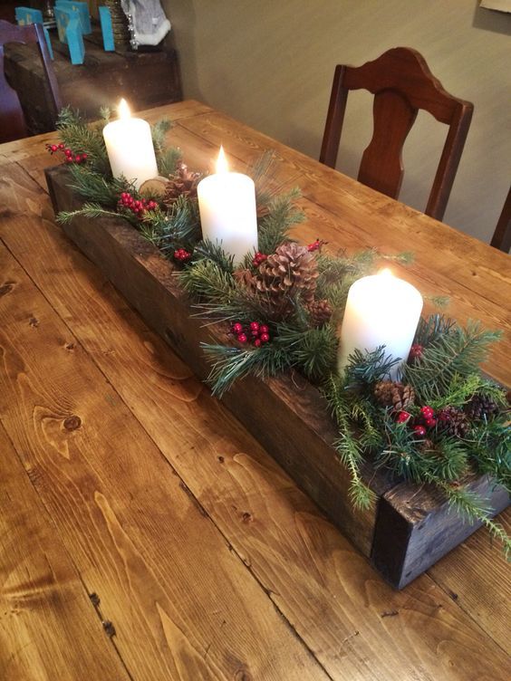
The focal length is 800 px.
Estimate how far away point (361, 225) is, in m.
1.30
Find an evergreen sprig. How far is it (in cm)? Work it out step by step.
Position in the image: (448, 359)
Endpoints: (413, 388), (498, 331)
Size in pixels = √((498 − 413)² + (388 − 331)²) = 102 px
Physical size ≈ 10.5 cm
Depth = focal length × physical size / size in pixels = 800 × 10.5 / 102 = 82.4 cm
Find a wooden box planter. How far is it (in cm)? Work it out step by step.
Position in the image: (278, 409)
Endpoints: (46, 177), (438, 558)
Size in pixels = √((438 − 46)² + (558 − 177)²) = 547 px
Physical size ≈ 58.3 cm
Depth = focal length × physical size / size in pixels = 800 × 58.3 / 547 = 85.3 cm
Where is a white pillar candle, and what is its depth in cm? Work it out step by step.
Position in the image: (228, 210)
Endpoints: (220, 147), (238, 263)
Size in pixels = √((238 − 220)² + (263 − 147)²) = 117 px
Physical size ≈ 14.5 cm
Depth = focal length × physical size / size in pixels = 800 × 14.5 / 117 = 99.1 cm
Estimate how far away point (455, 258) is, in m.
1.22
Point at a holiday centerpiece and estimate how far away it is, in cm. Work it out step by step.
Position in the image: (298, 346)
Endpoints: (62, 129), (508, 541)
Size in pixels = √((508 − 62)² + (541 − 129)²) = 607 px
Physical size ≈ 66.0 cm
Depth = focal length × physical size / size in pixels = 800 × 66.0 / 607 = 87.0 cm
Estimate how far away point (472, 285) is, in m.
1.16
